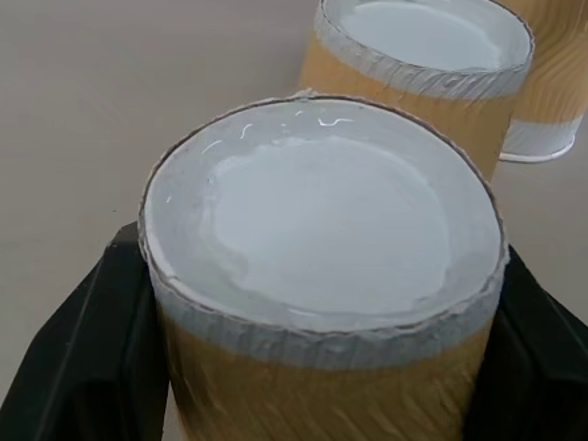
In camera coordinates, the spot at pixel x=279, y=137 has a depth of 84 mm.
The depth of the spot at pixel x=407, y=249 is 70 mm.
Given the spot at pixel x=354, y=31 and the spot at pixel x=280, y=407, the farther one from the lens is the spot at pixel x=354, y=31.
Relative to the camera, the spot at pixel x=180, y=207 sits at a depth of 74 mm.
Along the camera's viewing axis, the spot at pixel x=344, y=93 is 130 mm out.
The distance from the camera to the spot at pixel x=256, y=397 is 65 mm.
